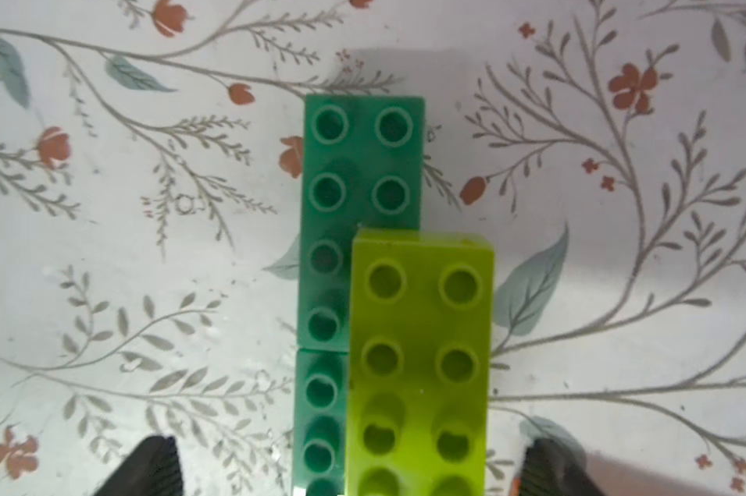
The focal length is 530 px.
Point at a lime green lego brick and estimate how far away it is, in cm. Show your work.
Position in the image: (421, 278)
Edges: (349, 384), (487, 390)
Span in the image = sqrt((487 - 349)^2 + (390 - 384)^2) = 138 px
Real span ≈ 3.1 cm
Depth = focal length * real span / span in the image = 530 * 3.1 / 138 = 11.9 cm
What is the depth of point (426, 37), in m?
0.153
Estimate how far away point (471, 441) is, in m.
0.114
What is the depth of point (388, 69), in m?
0.154
